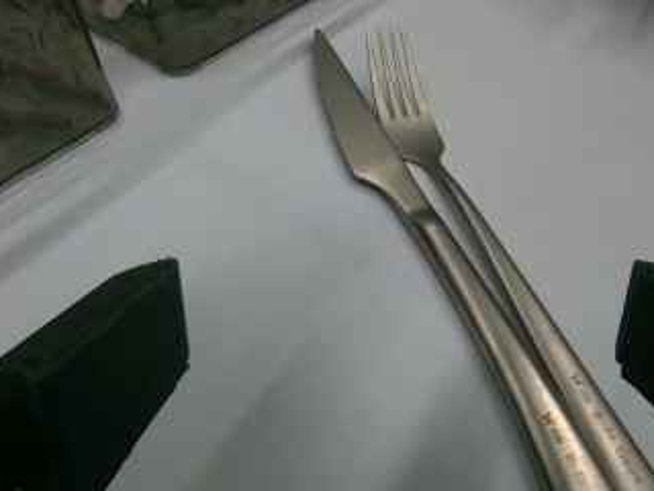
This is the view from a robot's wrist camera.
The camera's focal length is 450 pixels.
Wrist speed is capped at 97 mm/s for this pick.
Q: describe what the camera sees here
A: A metal knife and fork lie side by side on a pale surface, with dark see-through containers at the top left and gripper fingers at the edges.
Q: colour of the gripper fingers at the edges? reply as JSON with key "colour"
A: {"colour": "black"}
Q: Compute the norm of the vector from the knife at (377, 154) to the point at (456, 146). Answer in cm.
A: approx. 4 centimeters
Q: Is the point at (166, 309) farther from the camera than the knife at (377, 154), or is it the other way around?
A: the knife at (377, 154)
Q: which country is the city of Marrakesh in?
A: Morocco
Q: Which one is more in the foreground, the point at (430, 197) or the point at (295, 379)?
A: the point at (295, 379)
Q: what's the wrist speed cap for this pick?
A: 97 mm/s
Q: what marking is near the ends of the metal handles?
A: small engraved logo and lettering
